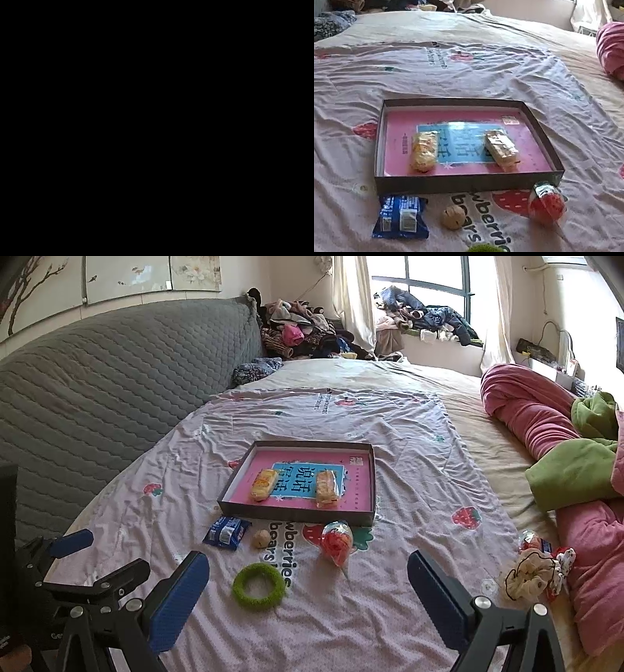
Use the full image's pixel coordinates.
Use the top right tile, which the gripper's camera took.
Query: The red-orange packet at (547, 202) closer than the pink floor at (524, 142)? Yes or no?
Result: yes
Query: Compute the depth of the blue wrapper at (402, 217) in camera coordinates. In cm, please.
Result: 33.4
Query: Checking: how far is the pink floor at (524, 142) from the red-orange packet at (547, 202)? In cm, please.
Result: 20.4
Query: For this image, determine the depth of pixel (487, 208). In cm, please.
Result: 39.5
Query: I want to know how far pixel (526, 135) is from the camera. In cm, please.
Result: 56.0
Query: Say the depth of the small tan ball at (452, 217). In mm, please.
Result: 353
